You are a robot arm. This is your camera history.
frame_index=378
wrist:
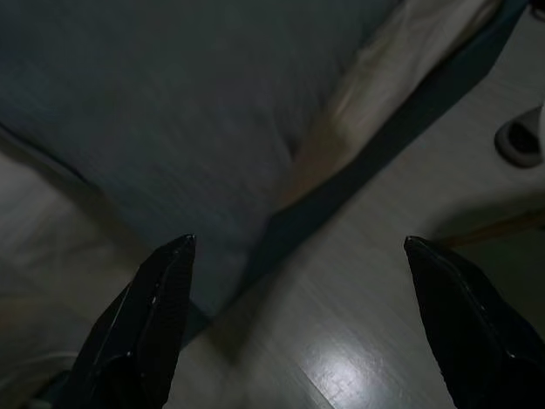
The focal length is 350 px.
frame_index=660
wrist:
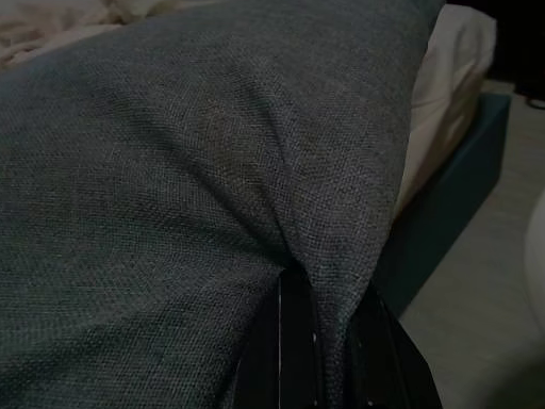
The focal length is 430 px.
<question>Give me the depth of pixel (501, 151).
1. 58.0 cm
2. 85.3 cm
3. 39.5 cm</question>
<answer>2. 85.3 cm</answer>
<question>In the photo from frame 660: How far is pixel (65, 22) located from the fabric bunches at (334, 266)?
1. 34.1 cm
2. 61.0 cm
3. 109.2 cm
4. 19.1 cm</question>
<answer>3. 109.2 cm</answer>
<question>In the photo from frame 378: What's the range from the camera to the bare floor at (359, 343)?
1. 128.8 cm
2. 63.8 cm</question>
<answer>2. 63.8 cm</answer>
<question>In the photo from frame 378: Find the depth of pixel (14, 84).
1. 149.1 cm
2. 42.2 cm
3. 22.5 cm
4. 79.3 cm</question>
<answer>3. 22.5 cm</answer>
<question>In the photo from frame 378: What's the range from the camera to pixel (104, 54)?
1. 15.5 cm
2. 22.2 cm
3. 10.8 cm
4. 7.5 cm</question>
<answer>2. 22.2 cm</answer>
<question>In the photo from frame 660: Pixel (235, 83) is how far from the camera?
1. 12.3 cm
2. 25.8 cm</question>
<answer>1. 12.3 cm</answer>
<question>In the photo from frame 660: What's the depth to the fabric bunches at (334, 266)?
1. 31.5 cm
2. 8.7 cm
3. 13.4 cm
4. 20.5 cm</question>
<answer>2. 8.7 cm</answer>
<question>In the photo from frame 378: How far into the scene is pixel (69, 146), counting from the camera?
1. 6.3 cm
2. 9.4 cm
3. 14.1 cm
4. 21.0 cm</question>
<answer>4. 21.0 cm</answer>
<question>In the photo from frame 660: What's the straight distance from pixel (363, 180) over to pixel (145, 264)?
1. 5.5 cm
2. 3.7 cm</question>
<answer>1. 5.5 cm</answer>
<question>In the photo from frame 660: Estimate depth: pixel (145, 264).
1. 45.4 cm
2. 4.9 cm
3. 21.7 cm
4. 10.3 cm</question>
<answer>4. 10.3 cm</answer>
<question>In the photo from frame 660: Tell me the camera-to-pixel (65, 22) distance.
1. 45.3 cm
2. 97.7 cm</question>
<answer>2. 97.7 cm</answer>
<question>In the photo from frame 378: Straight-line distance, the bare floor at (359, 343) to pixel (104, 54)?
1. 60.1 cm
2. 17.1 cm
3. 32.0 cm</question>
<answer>1. 60.1 cm</answer>
